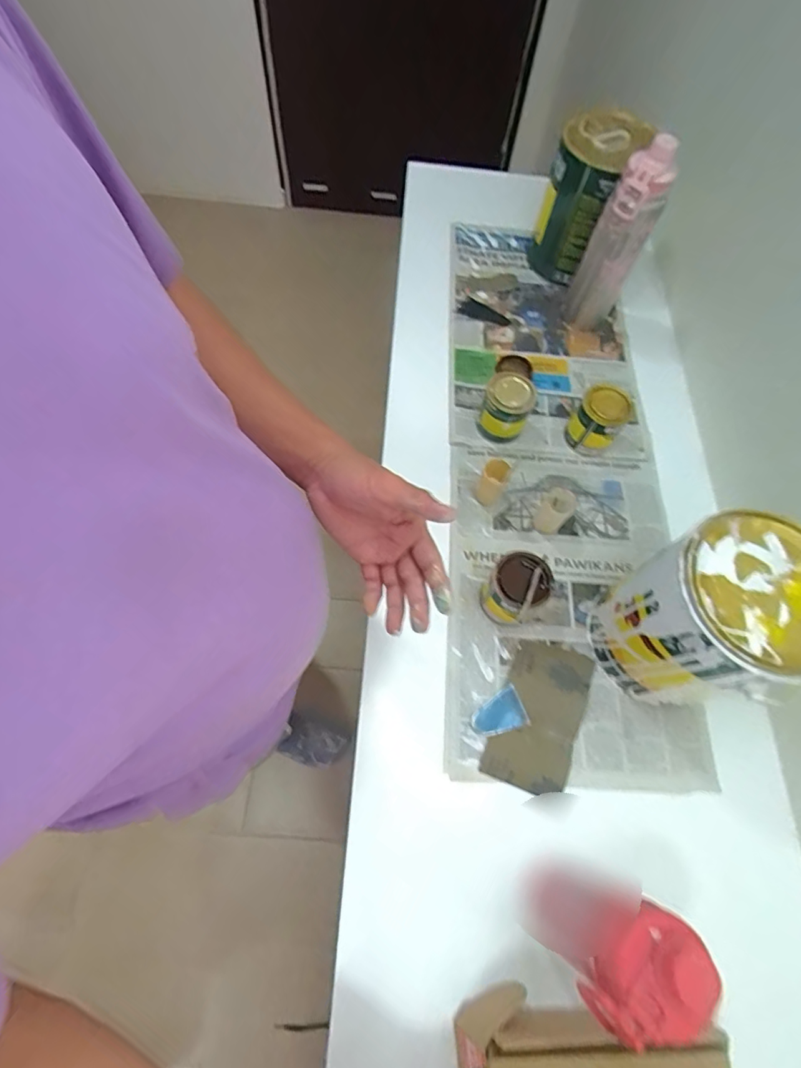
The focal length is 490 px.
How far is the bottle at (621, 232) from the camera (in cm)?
76.1
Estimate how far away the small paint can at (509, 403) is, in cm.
73.3
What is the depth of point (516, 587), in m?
0.58
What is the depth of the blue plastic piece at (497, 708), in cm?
58.3
